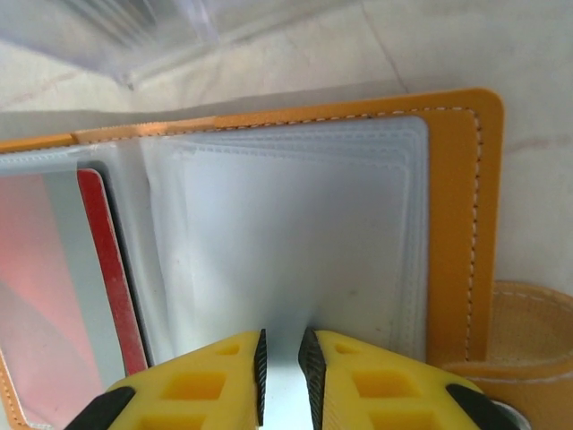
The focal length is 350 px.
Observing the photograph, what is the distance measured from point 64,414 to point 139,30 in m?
0.130

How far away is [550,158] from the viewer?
0.066 metres

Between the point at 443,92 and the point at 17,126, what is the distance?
123mm

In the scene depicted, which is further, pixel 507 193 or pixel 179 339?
pixel 179 339

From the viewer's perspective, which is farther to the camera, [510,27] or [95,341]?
[95,341]

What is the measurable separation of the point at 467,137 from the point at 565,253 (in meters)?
0.031

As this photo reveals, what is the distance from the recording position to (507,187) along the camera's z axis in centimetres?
7.0

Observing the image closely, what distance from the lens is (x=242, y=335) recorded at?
0.085 meters

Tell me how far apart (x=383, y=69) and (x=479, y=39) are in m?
0.017

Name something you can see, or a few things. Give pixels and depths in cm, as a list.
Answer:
- red credit card [106, 269]: 9.9 cm
- open orange leather card holder [457, 225]: 7.3 cm

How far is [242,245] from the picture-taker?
8.9 cm

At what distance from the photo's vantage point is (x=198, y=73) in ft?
0.279

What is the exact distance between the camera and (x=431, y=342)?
0.081 meters

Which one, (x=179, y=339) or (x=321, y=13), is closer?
(x=321, y=13)

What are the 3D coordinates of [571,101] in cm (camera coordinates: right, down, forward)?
(5.2, -2.1, 6.3)

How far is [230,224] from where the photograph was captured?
0.088 metres

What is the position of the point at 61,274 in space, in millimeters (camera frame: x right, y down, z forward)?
(-66, 17, 105)

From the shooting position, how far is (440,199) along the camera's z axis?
73mm
